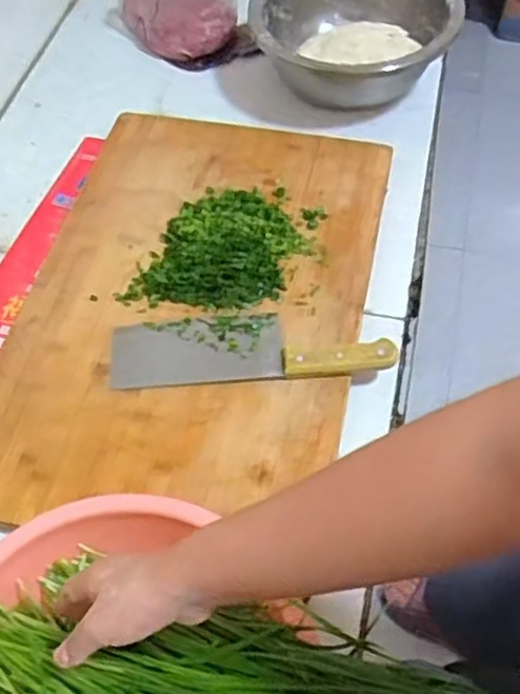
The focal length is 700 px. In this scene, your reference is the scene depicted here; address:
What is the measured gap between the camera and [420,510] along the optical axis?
0.35 m

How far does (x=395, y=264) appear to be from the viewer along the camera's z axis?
32.80 inches

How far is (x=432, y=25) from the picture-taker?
3.258 feet

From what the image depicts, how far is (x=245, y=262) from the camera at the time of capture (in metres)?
0.78

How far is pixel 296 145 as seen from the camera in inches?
35.64

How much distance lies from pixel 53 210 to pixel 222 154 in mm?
233

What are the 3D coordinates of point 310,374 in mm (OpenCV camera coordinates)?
(50, 27, 711)

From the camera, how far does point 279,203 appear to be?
85.6 centimetres

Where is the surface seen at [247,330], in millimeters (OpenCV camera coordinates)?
(-13, -18, 751)

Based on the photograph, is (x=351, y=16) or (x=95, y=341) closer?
(x=95, y=341)

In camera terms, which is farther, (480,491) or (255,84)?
(255,84)

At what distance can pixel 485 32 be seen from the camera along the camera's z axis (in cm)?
227.4

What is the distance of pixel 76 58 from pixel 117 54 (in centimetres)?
6.4

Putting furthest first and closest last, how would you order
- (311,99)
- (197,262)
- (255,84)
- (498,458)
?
(255,84)
(311,99)
(197,262)
(498,458)

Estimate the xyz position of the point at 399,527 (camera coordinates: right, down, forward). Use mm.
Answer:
(69, 89, 359)

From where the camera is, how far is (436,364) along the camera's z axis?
153.0cm

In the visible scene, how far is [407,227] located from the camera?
85.6 centimetres

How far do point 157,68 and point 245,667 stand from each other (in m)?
0.89

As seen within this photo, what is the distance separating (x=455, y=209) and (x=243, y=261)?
1.16 m

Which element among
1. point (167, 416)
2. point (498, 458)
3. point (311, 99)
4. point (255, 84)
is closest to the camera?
point (498, 458)

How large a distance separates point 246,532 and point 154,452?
294 millimetres

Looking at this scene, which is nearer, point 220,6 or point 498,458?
point 498,458

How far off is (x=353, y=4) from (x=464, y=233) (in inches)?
32.74
